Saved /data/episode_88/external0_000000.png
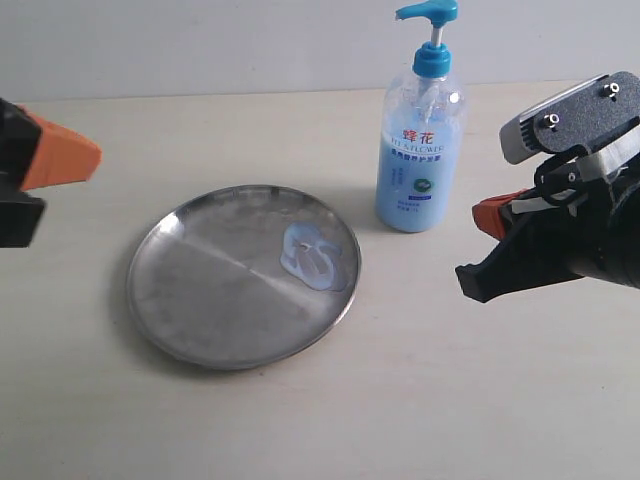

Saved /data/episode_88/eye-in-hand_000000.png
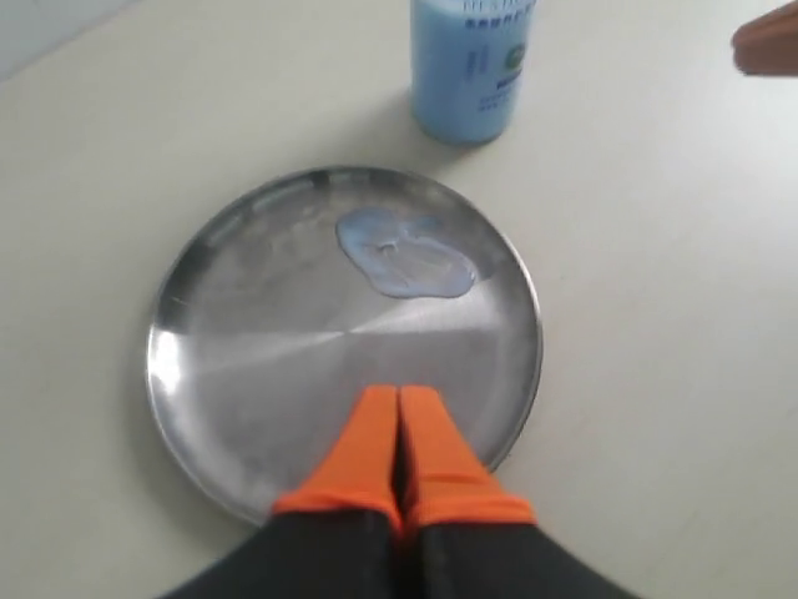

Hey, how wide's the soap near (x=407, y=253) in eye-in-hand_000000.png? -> 3.4 inches
